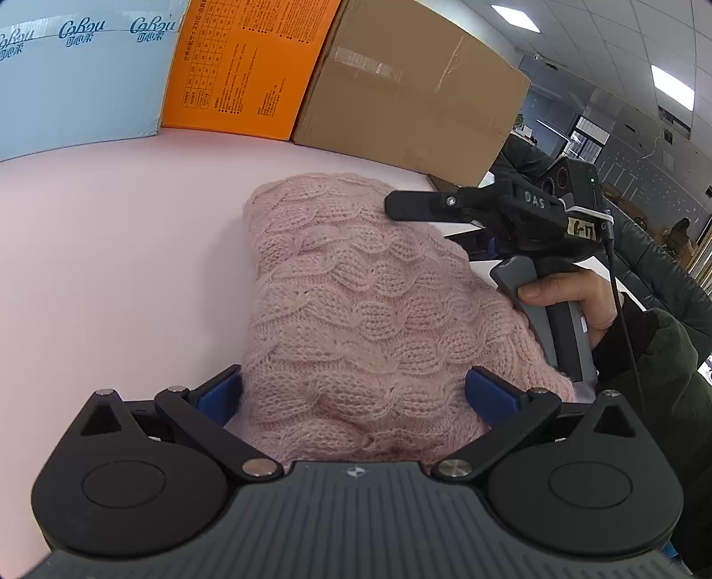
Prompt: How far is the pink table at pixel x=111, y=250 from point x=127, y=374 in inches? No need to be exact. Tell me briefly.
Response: The 3D distance between the pink table at pixel x=111, y=250 and point x=127, y=374 comes to 5 inches.

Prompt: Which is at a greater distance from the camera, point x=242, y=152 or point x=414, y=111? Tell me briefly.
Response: In this photo, of point x=242, y=152 and point x=414, y=111, the more distant one is point x=414, y=111.

